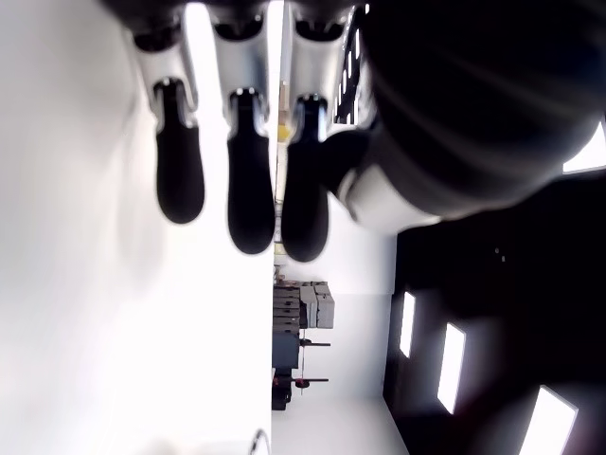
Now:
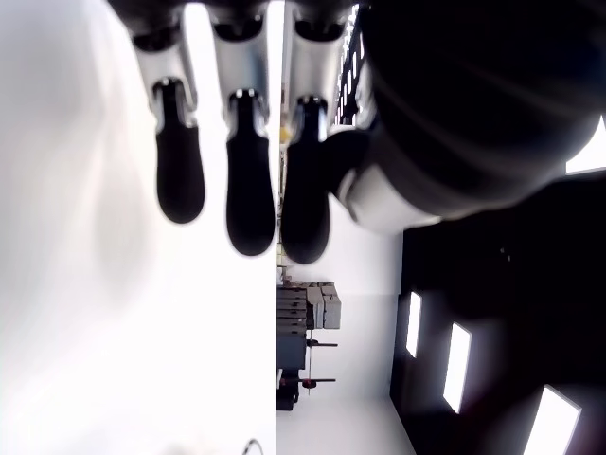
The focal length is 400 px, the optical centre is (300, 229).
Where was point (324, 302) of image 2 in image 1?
[317, 302]
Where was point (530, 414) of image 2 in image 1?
[526, 414]
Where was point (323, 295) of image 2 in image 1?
[316, 294]
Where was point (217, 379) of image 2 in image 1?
[215, 365]
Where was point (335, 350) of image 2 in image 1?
[328, 349]
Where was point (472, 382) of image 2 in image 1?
[468, 382]
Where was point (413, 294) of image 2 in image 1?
[407, 294]
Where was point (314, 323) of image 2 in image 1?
[308, 322]
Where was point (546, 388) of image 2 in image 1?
[542, 388]
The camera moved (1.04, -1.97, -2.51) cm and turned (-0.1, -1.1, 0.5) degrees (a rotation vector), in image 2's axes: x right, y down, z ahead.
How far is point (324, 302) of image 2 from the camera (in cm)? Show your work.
Same point in image 1: (317, 302)
Lens distortion: small
With the camera's turn undone = (317, 302) rotated by (0.1, 1.1, -0.5) degrees = (325, 301)
Parallax in x = 325 - 324 = 1 px, too small to triangulate
Estimated depth ≈ 337.2 cm
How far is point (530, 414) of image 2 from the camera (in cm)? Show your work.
Same point in image 1: (526, 414)
Lens distortion: too large to triangulate
Estimated depth ≈ 194.8 cm
